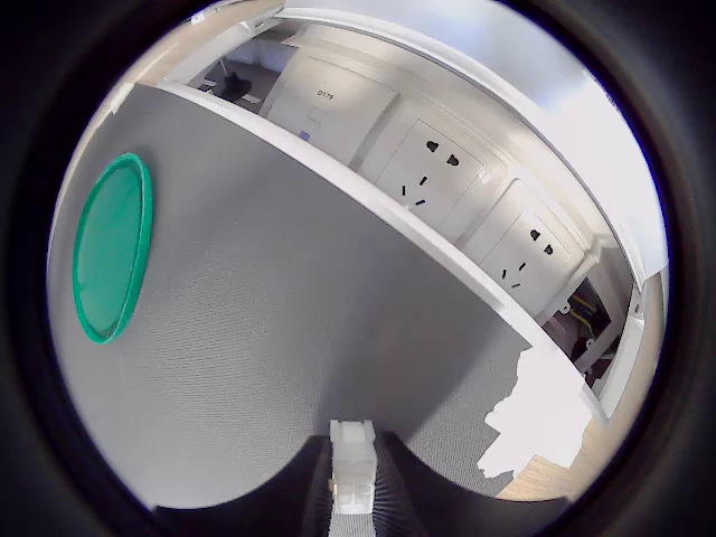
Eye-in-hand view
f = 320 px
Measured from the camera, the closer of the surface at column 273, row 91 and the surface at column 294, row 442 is the surface at column 294, row 442.
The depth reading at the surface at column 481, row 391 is 3.2 in.
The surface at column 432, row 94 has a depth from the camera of 6.6 in.
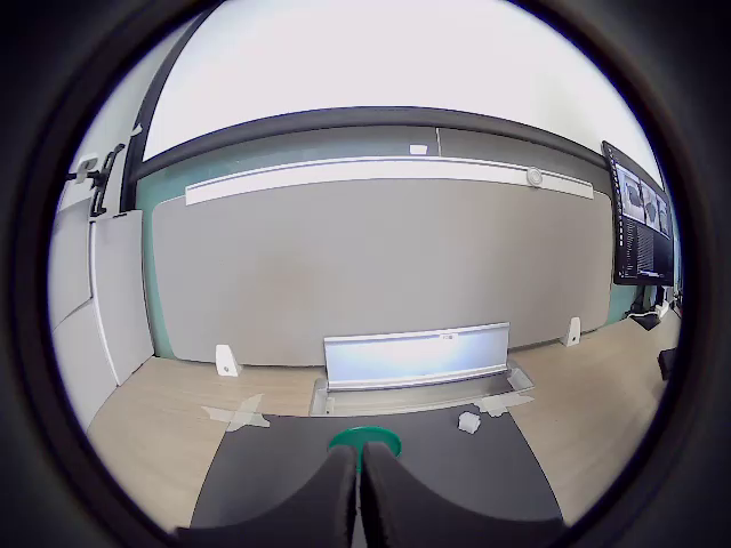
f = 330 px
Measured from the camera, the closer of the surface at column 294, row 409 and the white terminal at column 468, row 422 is the white terminal at column 468, row 422.
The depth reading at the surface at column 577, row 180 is 17.4 in.
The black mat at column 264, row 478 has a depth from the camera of 10.7 in.
